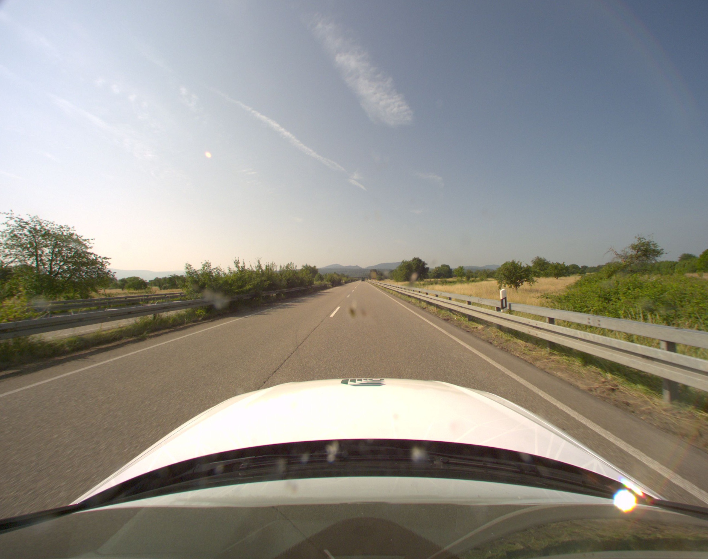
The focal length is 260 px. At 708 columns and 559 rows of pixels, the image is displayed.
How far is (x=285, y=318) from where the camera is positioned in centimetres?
1052

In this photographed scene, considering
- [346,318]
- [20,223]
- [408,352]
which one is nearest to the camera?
[408,352]

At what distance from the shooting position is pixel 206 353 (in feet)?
18.2

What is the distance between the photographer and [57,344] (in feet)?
19.5

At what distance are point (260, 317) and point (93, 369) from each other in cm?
644

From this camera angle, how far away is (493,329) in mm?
7447

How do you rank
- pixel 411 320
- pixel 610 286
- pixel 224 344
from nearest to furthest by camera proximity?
pixel 224 344
pixel 411 320
pixel 610 286

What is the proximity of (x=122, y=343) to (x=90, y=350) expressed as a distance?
57 centimetres

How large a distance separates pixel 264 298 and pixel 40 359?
13256mm

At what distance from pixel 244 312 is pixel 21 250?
35.9 meters

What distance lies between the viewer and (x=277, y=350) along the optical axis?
5.71 metres

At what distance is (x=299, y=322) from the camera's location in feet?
31.1

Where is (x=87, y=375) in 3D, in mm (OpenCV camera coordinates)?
(-4444, 1586, 4336)

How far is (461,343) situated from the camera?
6.18 meters

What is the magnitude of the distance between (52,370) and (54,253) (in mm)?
39090

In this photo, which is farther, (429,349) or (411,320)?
(411,320)

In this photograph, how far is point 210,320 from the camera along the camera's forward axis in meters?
10.5

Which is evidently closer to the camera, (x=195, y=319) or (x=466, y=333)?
(x=466, y=333)

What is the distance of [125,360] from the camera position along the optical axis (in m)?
5.14

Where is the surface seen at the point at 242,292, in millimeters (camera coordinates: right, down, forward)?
(-6226, 783, 14181)

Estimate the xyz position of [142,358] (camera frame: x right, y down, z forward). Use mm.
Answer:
(-4243, 1572, 5207)

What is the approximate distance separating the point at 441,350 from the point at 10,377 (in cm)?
757

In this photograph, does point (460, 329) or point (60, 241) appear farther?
point (60, 241)
